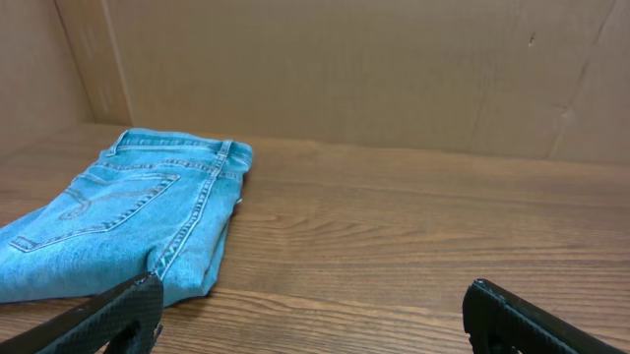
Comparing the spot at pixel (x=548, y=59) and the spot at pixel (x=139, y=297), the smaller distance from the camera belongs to the spot at pixel (x=139, y=297).
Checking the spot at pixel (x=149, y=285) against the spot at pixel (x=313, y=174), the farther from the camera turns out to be the spot at pixel (x=313, y=174).
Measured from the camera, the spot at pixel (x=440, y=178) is 20 inches away.
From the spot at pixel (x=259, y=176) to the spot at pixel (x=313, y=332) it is 11 inches.
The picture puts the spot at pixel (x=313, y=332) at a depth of 11 inches.
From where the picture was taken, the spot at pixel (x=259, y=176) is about 20 inches away.
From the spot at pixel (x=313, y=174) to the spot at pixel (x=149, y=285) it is 17 inches.
